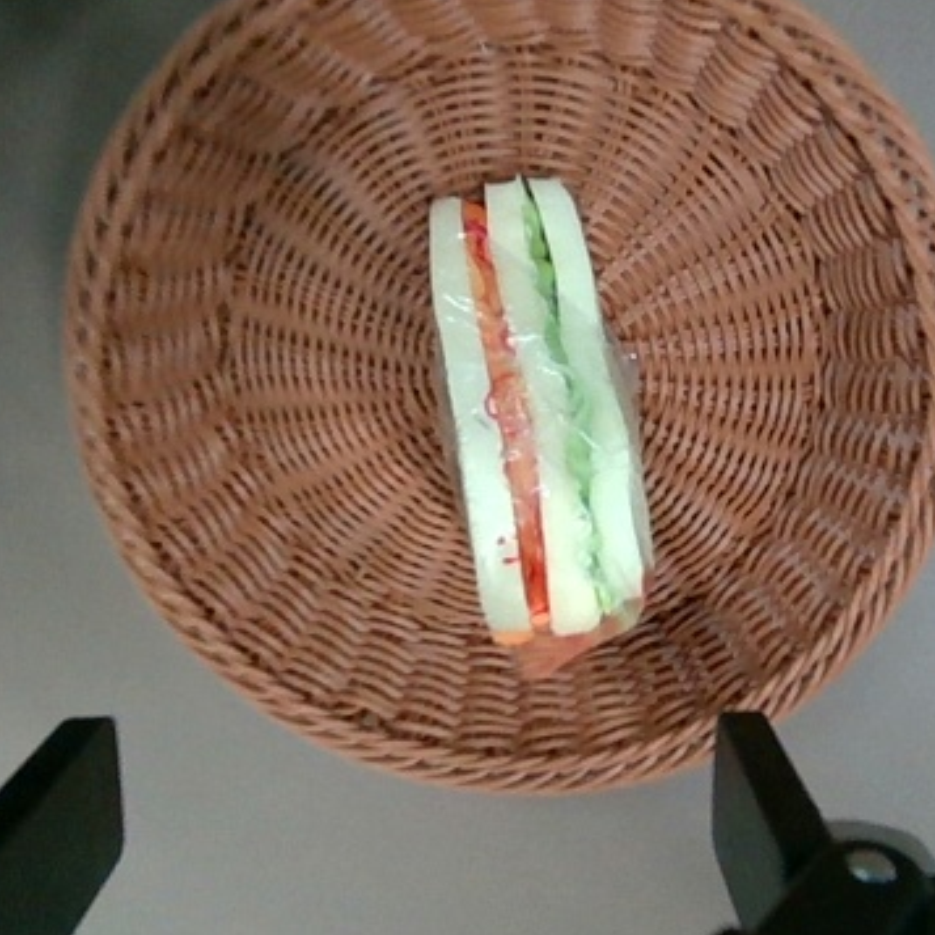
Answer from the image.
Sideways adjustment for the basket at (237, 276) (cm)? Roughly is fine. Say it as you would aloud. Ten centimetres left
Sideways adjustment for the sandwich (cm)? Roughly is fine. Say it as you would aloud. One centimetre right
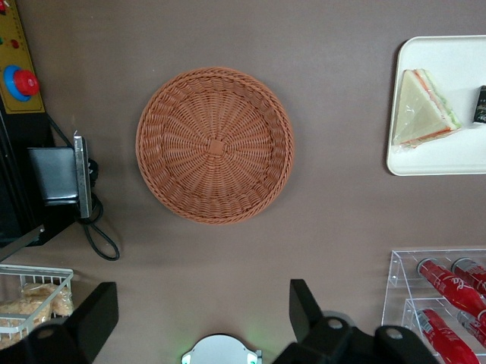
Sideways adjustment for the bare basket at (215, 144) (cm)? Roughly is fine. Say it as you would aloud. Four centimetres left
